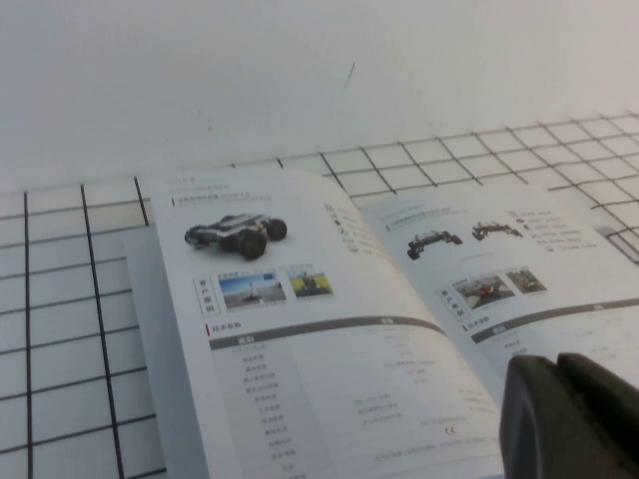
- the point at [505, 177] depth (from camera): 25.1 in
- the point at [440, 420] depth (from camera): 12.9 in
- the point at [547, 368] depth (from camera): 4.0 in
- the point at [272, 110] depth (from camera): 23.7 in
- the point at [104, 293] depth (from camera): 18.3 in
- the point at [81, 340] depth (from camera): 16.8 in
